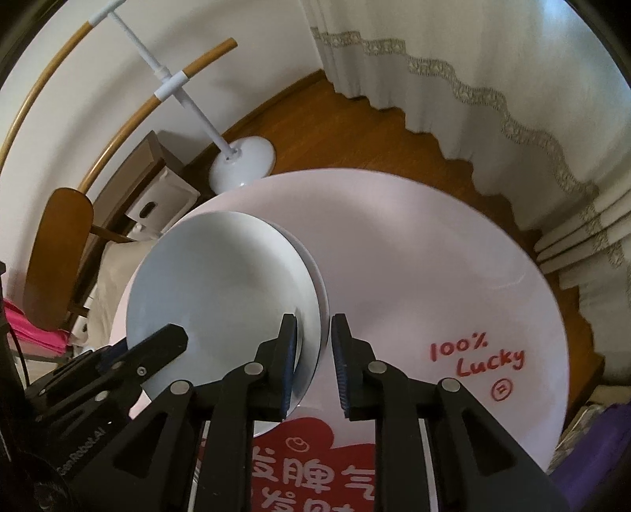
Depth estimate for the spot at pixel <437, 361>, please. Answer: 15.6 centimetres
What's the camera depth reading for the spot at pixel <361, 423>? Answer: 15.8 centimetres
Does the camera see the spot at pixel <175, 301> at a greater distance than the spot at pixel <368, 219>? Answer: no
